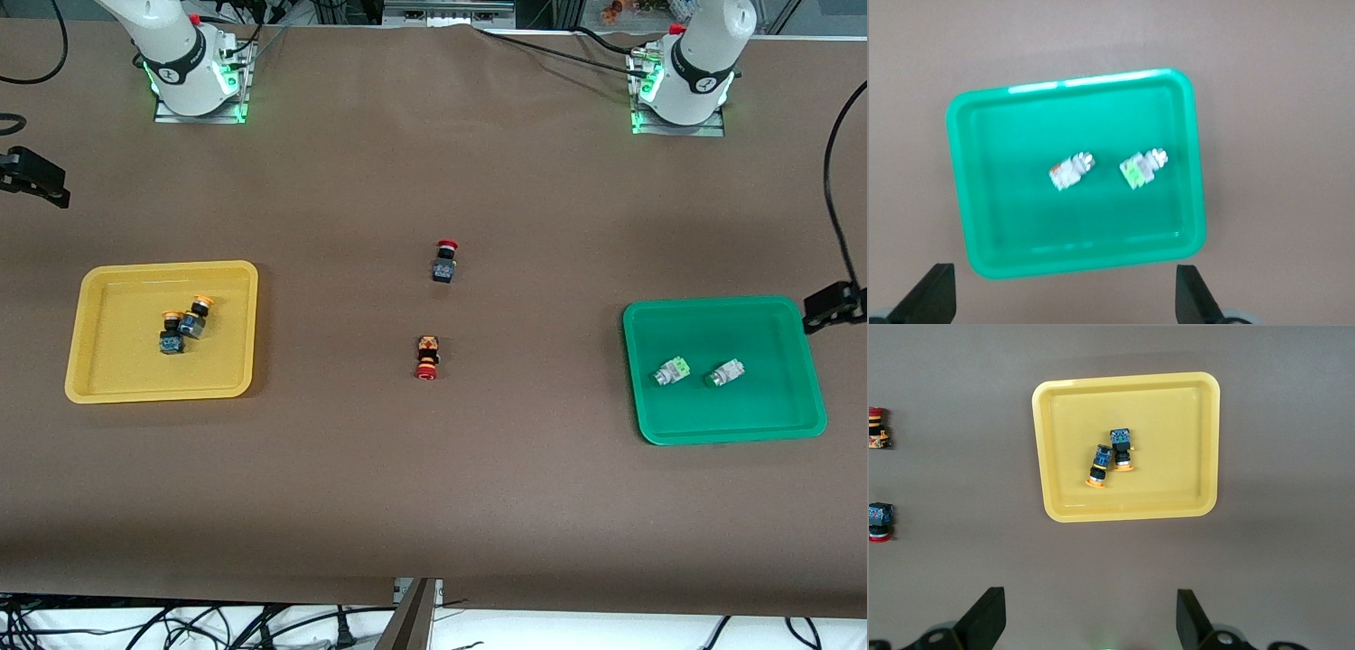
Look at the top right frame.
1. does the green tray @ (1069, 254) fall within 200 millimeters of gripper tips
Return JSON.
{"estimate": false}
